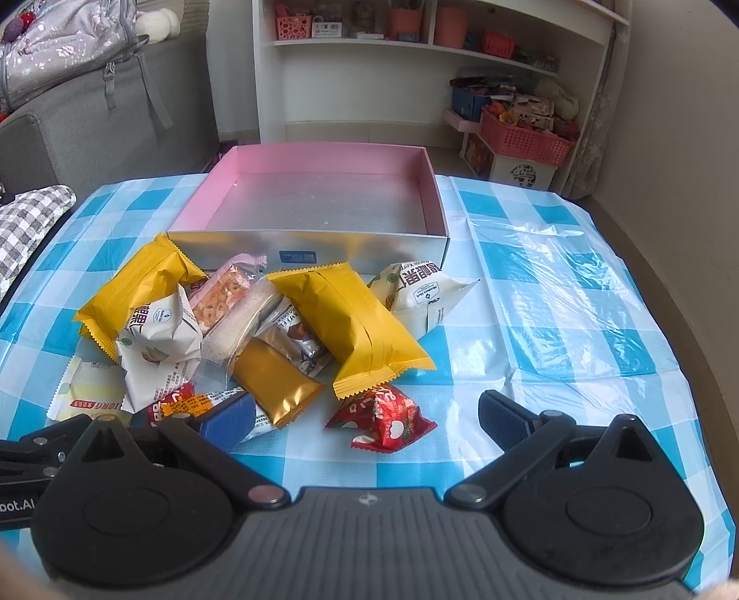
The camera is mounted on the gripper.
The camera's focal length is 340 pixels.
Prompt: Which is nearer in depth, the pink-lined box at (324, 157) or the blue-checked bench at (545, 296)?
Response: The blue-checked bench

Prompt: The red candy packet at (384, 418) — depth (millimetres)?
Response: Approx. 182 millimeters

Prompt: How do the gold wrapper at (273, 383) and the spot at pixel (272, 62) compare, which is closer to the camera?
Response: The gold wrapper at (273, 383)

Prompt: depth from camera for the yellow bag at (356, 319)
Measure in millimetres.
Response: Approx. 204 millimeters

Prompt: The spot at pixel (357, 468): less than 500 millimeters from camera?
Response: Yes

